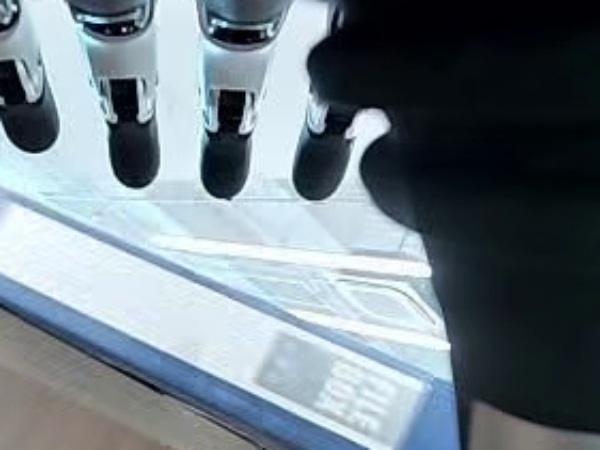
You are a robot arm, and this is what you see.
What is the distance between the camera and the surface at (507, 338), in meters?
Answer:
0.07 m
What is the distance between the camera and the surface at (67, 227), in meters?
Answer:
0.19 m
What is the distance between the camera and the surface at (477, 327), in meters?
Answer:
0.08 m
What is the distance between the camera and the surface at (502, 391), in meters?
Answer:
0.08 m
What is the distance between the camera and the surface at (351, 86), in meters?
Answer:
0.07 m
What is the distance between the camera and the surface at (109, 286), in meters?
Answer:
0.19 m
